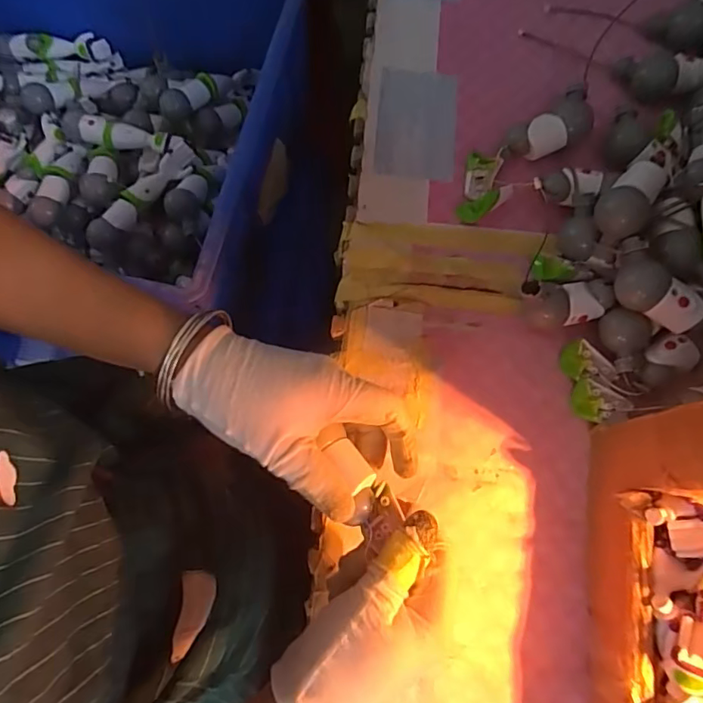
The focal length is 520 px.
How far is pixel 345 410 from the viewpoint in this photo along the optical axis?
0.931ft

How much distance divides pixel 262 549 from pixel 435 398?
0.595ft

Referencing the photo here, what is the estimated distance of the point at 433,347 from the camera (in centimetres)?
40.8

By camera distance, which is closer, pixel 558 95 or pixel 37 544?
pixel 37 544

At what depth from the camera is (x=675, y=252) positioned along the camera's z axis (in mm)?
380

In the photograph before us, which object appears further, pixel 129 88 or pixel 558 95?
pixel 129 88

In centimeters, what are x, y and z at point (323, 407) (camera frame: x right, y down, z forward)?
(-1.5, 3.0, 27.7)

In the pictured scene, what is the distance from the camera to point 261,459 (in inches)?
10.70

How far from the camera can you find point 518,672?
34.6 centimetres

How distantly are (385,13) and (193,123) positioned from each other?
28.7 cm

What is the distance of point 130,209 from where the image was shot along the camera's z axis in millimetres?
571

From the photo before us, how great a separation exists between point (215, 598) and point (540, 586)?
238 millimetres

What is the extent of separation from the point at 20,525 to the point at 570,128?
0.468 metres

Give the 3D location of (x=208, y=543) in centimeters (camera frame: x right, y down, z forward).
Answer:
(-10.8, 14.5, 39.4)

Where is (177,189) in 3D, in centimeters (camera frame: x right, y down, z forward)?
(-18.8, -17.5, 57.1)

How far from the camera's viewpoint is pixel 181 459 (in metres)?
0.413

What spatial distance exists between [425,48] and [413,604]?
462 mm

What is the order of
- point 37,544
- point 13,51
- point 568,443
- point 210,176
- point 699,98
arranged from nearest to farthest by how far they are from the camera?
point 37,544
point 568,443
point 699,98
point 210,176
point 13,51

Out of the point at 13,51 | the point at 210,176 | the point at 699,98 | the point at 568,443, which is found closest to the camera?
the point at 568,443

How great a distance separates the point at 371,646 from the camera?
0.252 meters

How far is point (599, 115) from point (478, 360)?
253 millimetres

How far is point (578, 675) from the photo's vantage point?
0.348 metres

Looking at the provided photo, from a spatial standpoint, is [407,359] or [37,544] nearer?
[37,544]
